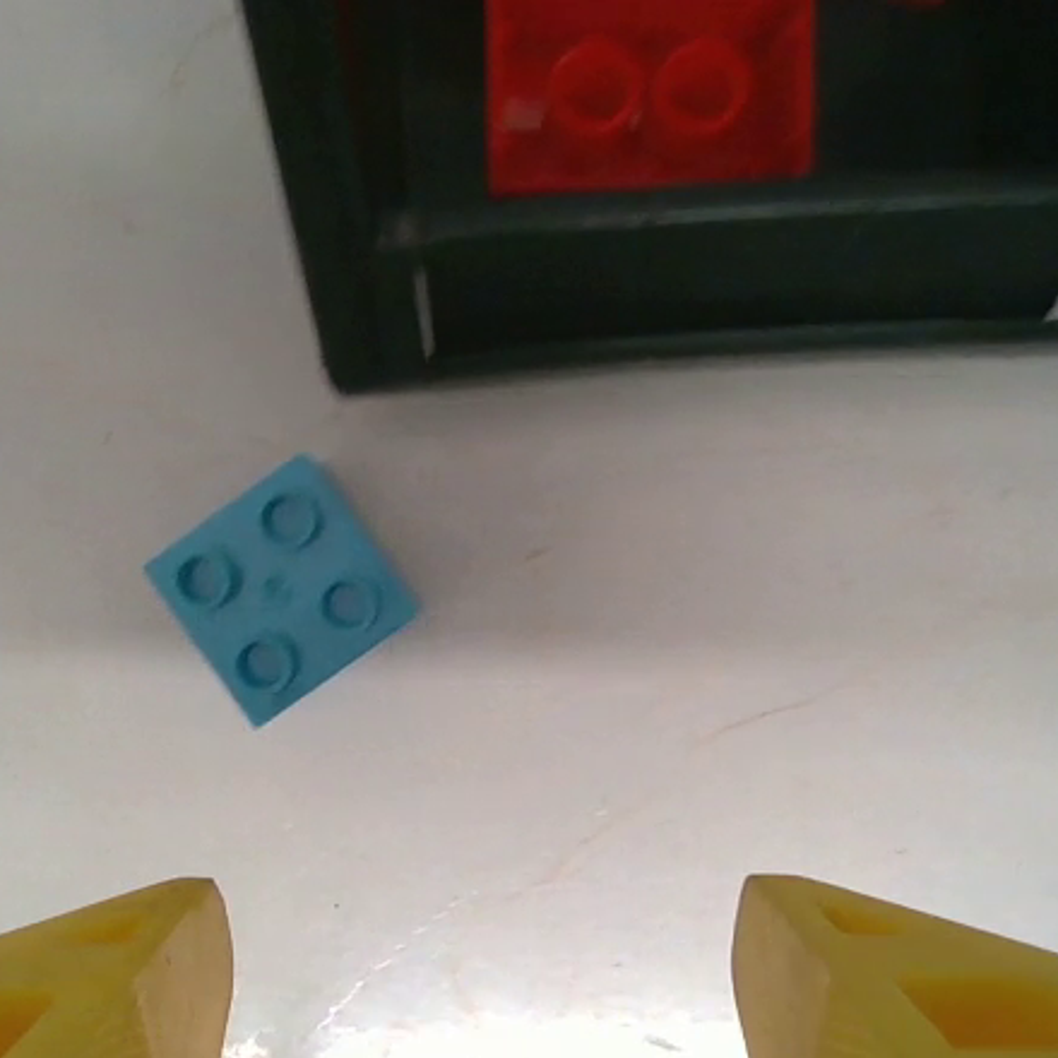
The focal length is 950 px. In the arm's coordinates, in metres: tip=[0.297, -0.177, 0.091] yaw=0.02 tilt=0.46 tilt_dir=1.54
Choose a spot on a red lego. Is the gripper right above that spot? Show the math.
Red lego: at (652, 97)
Where the gripper would land: (471, 782)
Offset right in the picture: about 0.029 m
Offset up in the picture: about 0.105 m
Picture right, in the arm's axes = (cos(yaw), sin(yaw)) = (cos(0.02), sin(0.02)) = (1.000, 0.020)
Picture up, in the arm's axes = (-sin(yaw), cos(yaw)) = (-0.020, 1.000)
Move = offset right * picture right + offset up * picture up = 0.029 * (1.000, 0.020) + 0.105 * (-0.020, 1.000) = (0.027, 0.106) m
New position = tip + move = (0.297, -0.177) + (0.027, 0.106) = (0.324, -0.071) m
Distance to move = sqrt(0.027^2 + 0.106^2) = 0.109 m
Lined up (within 0.02 m)? 0.109 >= 0.02, so no
